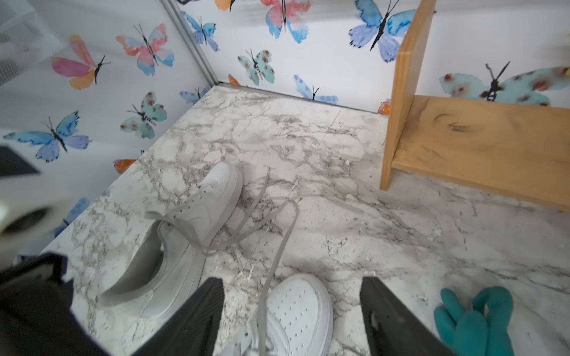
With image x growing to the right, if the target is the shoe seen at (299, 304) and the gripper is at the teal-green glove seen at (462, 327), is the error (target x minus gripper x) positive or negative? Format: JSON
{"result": "negative"}

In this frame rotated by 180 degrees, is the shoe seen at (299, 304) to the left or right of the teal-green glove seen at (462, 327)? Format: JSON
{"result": "right"}

